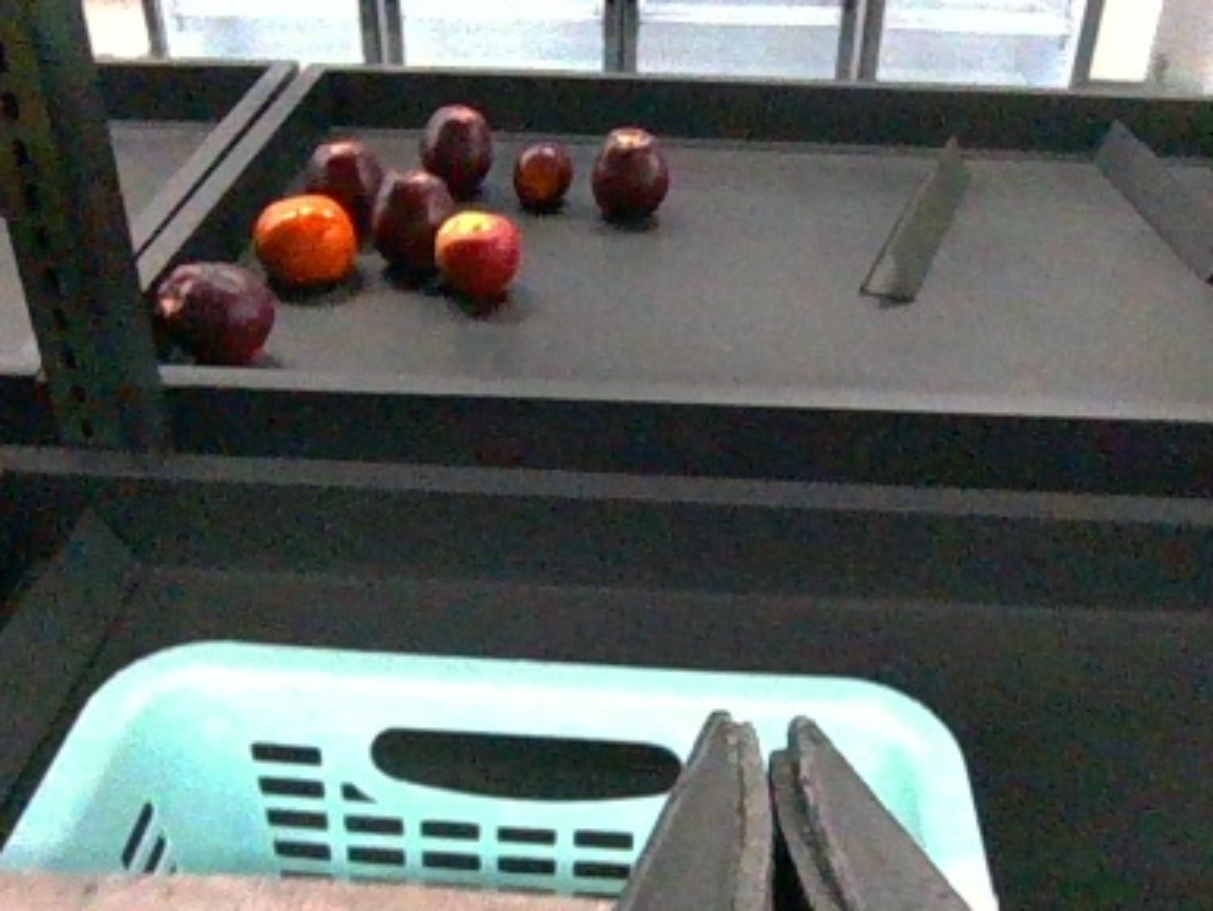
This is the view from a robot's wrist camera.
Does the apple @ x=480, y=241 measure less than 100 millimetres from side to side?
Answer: Yep
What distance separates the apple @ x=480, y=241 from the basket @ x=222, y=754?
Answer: 727 millimetres
